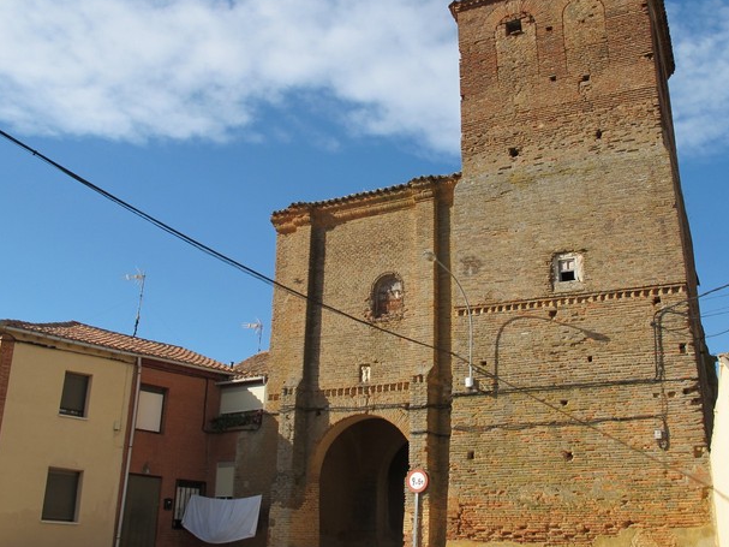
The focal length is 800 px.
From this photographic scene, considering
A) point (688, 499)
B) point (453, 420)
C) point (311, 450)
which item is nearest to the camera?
point (688, 499)

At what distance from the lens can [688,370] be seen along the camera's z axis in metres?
14.7

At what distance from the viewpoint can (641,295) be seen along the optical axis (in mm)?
15533

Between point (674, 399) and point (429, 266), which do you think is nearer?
point (674, 399)

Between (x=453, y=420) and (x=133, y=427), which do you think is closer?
(x=453, y=420)

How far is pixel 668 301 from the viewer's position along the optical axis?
15.3 metres

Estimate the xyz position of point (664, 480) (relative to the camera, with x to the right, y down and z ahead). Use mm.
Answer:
(5391, 3708, 14291)

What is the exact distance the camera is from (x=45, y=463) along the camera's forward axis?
19.3 meters

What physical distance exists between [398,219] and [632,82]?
661 cm

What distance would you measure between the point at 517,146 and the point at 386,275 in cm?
474

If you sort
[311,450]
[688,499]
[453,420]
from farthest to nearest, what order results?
[311,450] → [453,420] → [688,499]

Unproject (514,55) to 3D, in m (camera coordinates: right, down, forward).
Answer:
(3.54, -5.12, 18.85)

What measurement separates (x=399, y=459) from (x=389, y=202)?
7665mm

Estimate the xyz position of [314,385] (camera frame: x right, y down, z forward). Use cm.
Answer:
(-127, 283, 2037)

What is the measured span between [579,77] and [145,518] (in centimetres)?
1558

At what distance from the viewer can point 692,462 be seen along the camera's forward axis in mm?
14188

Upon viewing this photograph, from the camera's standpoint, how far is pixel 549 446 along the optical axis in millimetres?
15441

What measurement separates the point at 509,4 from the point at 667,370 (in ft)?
31.8

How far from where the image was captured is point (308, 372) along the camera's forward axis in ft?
67.2

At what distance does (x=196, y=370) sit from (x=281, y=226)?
4.93 m

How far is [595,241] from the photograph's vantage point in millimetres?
16371

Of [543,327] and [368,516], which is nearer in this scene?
[543,327]

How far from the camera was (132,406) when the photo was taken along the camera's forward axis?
21491 millimetres
